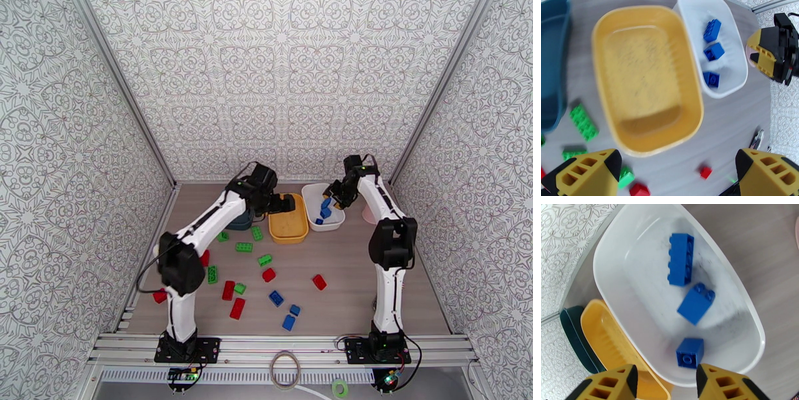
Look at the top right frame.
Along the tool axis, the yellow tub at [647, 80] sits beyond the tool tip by 19 centimetres.
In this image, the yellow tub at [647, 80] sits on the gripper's left.
